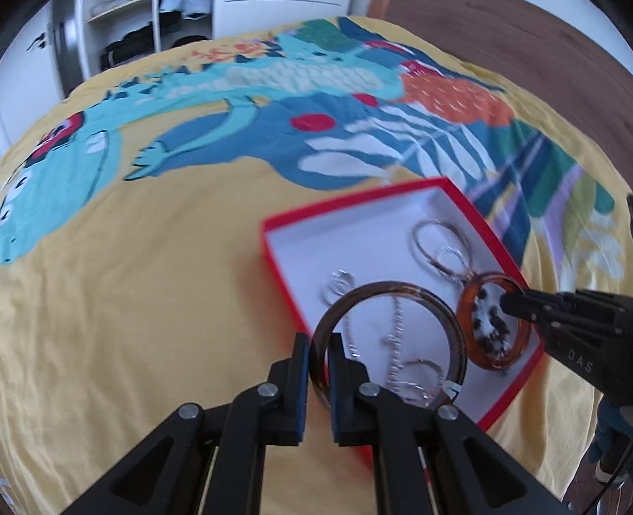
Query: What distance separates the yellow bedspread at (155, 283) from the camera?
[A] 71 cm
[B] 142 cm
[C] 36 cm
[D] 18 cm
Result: D
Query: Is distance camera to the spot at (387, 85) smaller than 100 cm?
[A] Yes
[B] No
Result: A
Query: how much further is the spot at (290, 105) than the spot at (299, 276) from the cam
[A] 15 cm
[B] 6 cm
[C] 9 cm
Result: A
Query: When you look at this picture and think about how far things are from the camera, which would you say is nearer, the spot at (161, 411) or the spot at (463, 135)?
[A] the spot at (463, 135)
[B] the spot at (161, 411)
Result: B
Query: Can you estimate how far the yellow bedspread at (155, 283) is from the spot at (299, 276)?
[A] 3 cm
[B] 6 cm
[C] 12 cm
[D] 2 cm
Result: C
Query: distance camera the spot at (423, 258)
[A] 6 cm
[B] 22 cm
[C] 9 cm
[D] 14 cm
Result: B
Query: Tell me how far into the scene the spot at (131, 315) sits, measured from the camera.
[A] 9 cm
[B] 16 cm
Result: B
